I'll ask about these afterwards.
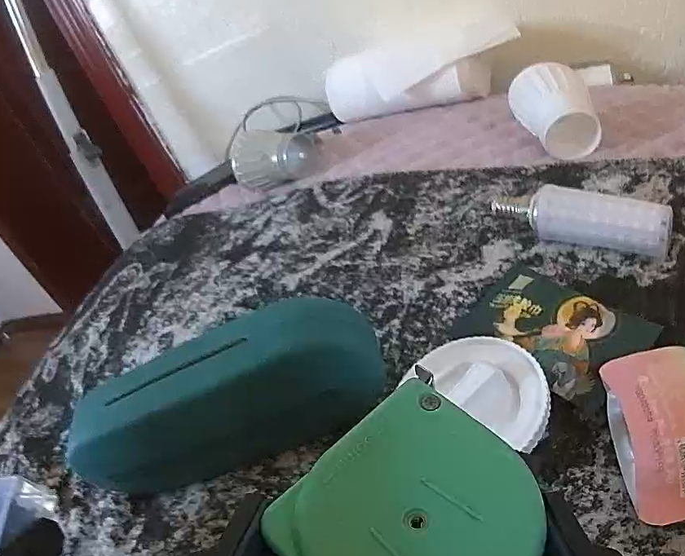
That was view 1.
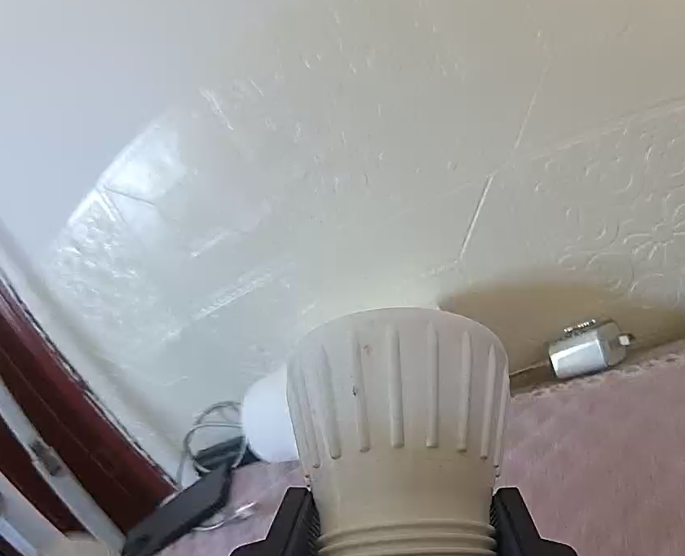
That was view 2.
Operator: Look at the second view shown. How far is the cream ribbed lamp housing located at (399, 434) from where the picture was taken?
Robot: about 10.2 centimetres
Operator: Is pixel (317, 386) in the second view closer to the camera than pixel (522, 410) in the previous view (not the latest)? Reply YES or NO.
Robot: YES
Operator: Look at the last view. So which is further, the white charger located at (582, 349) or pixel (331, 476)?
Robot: the white charger located at (582, 349)
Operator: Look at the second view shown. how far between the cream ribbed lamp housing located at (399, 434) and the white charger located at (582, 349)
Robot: about 25.3 centimetres
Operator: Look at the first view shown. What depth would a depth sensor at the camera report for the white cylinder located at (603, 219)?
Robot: about 22.4 centimetres
